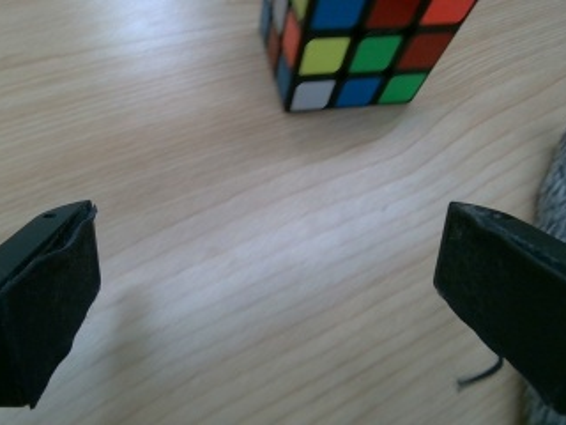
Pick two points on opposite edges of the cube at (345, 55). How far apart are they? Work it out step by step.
True size ≈ 6.5 cm
Opposite edges: (267, 55), (439, 55)
Apparent size = 439 - 267 = 172 px
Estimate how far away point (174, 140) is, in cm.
14.8
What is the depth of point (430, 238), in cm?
13.4
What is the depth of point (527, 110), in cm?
16.4
